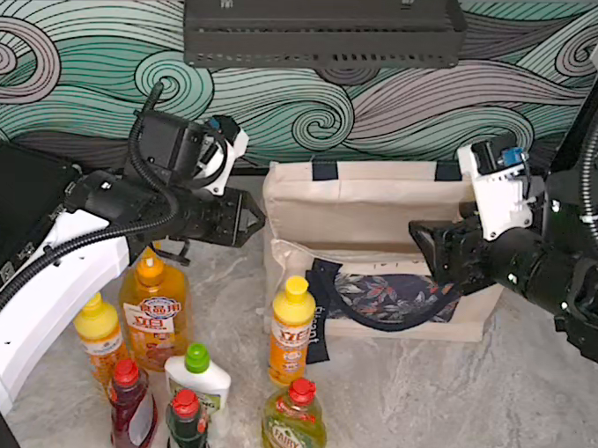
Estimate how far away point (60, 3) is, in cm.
101.8
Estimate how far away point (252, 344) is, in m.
1.00
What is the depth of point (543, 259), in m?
0.55
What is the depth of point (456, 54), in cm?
92.7
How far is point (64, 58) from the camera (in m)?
1.09
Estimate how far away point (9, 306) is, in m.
0.50
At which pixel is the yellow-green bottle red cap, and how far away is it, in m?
(296, 434), 0.791 m
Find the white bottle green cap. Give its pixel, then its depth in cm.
(195, 370), 78.3 cm
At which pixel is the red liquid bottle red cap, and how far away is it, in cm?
(134, 428), 80.3 cm
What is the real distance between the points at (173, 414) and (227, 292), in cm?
34.9
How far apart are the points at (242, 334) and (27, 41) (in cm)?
60.1
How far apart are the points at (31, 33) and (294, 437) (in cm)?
75.6
